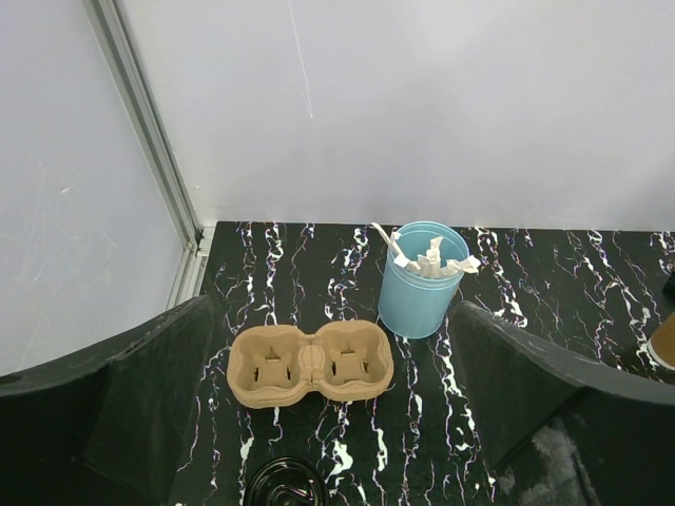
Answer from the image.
1. The spot at (591,289) vs the spot at (391,26), which is nearer the lens?
spot at (391,26)
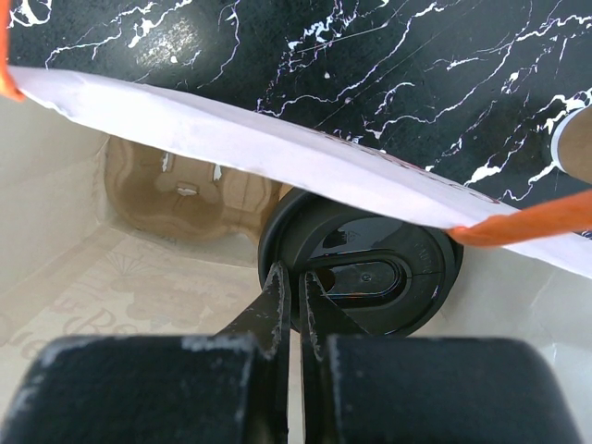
2. The spot at (156,253) vs the spot at (187,210), which is nearer the lens?
spot at (156,253)
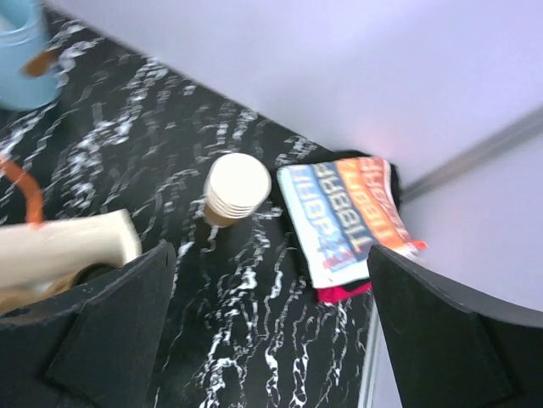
3. The spot at (401,45) vs the spot at (367,184), which is nearer the lens?
spot at (401,45)
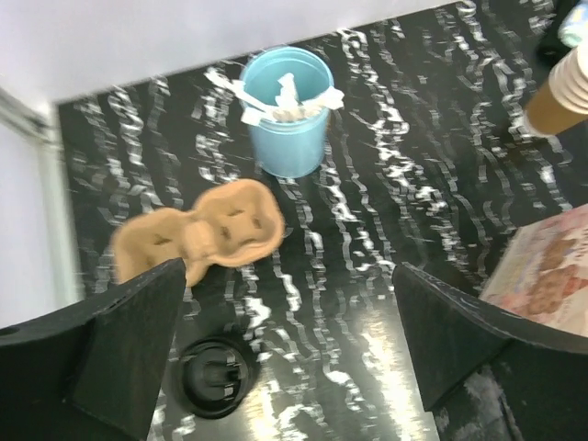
4. The spot at (192,133) vs the spot at (88,419), which is nearer the lens?
spot at (88,419)
